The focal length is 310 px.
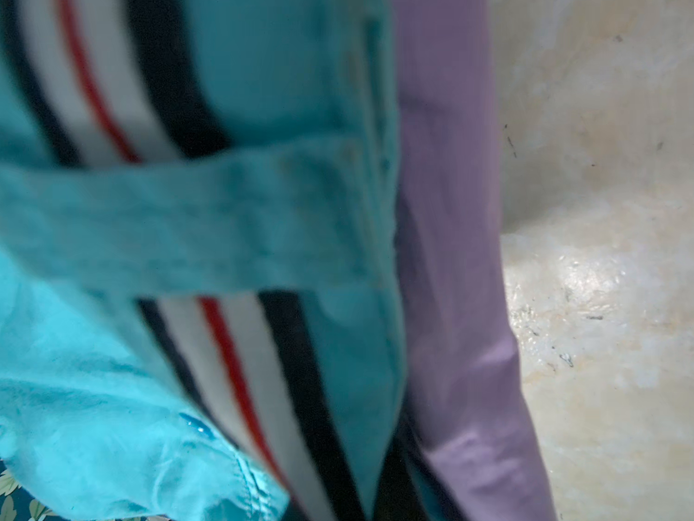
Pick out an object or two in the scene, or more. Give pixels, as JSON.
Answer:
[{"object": "striped waistband", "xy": [225, 386]}]

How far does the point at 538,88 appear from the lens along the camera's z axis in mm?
155

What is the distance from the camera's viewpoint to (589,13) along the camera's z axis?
0.138m

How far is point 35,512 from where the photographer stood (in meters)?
0.627

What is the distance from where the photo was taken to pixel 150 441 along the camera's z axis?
15.3 cm

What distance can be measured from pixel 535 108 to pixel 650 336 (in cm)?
14.5

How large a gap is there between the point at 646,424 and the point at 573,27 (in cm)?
23.5

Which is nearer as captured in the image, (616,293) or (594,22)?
(594,22)

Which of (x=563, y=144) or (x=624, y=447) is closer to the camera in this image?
(x=563, y=144)

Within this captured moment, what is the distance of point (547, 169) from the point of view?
0.169 metres

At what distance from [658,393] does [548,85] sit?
192 millimetres

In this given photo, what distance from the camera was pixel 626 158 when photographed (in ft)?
0.513

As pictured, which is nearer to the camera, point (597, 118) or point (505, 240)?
point (597, 118)

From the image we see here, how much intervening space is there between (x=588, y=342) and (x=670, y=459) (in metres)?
0.104

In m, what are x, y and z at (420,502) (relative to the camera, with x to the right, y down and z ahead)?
(0.015, 0.045, 0.064)

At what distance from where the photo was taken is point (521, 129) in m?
0.165

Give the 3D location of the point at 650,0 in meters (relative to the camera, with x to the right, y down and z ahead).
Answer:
(0.127, -0.102, 0.130)

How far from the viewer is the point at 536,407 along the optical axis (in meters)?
0.238
